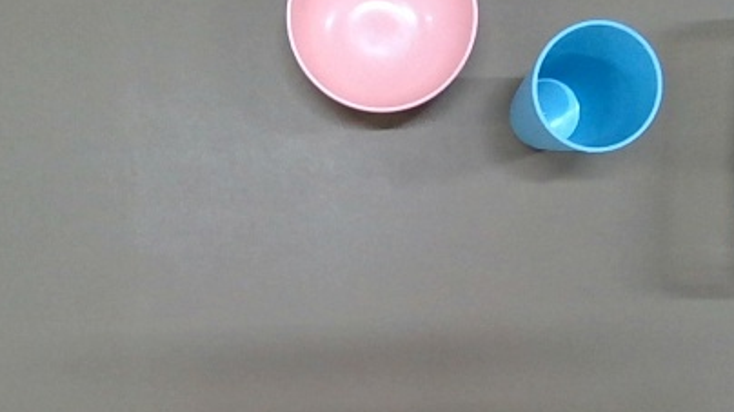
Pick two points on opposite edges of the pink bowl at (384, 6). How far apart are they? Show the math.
True size ≈ 13.6 cm
Edge pixels: (287, 15), (476, 15)
Size in pixels = 476 - 287 = 189 px
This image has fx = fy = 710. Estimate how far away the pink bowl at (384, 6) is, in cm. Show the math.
Distance = focal length · true size / size in pixels = 710 · 13.6 / 189 = 51.1 cm
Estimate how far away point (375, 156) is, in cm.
55.1
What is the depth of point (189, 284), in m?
0.559
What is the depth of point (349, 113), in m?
0.549
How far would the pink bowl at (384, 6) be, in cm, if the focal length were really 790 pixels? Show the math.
Distance = focal length · true size / size in pixels = 790 · 13.6 / 189 = 56.8 cm
